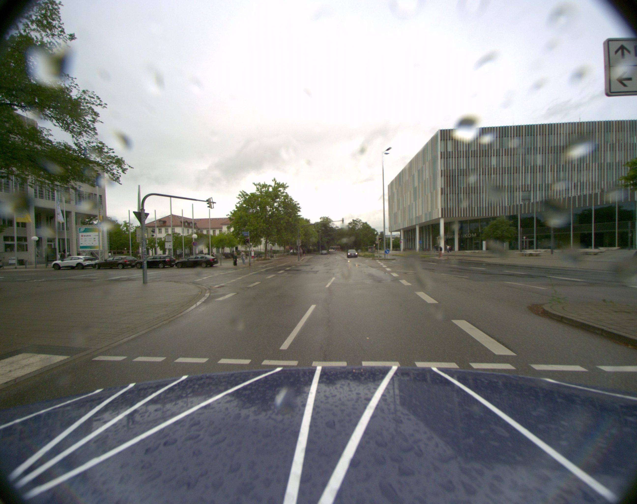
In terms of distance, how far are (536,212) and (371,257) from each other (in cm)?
3880

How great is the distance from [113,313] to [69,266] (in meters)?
29.2

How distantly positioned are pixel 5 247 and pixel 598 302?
205 ft

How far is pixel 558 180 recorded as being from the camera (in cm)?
4956

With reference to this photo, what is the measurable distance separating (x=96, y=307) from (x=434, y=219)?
6010 centimetres

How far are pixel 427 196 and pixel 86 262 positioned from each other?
65073mm

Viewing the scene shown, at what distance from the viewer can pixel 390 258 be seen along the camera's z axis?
29.0 m

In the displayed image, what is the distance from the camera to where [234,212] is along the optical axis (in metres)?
32.2

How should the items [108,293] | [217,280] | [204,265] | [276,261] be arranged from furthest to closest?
[276,261] > [204,265] > [217,280] > [108,293]

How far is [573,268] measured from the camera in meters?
15.5

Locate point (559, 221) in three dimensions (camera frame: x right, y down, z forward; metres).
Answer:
(46.47, -6.48, 43.42)

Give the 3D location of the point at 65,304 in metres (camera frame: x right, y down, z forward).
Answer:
(-8.54, 1.68, 7.50)

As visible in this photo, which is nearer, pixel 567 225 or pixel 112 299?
pixel 112 299

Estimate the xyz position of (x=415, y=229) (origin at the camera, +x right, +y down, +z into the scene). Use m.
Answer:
(33.48, -8.49, 77.87)

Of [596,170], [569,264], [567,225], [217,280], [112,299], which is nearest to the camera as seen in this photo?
[112,299]

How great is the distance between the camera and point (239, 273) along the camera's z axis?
57.5 ft

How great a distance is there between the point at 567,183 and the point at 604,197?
1359 cm

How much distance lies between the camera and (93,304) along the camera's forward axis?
7.60m

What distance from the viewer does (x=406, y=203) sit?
73.3 m

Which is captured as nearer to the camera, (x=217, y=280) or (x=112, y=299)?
(x=112, y=299)

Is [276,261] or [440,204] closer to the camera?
[276,261]

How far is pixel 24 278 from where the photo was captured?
17.4 m

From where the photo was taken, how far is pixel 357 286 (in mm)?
9679
